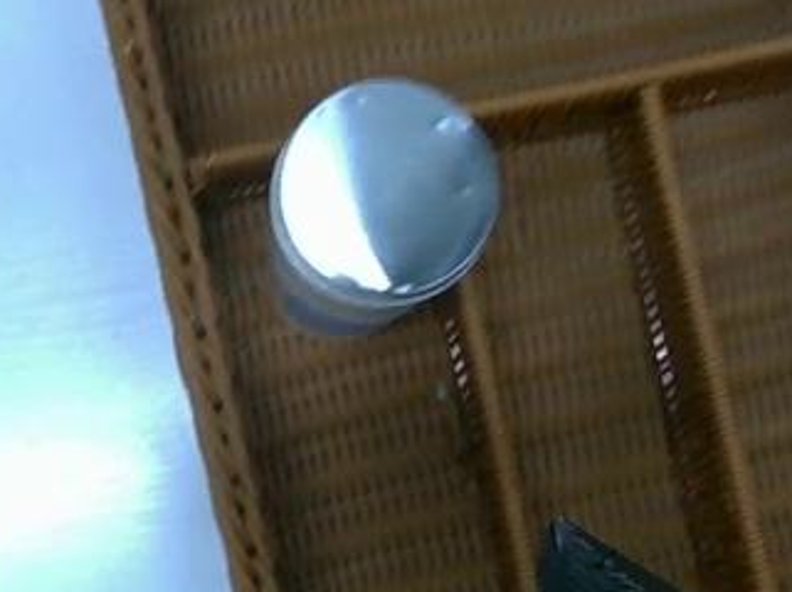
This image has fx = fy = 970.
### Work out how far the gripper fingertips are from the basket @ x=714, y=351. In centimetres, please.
Roughly 26.5 centimetres.

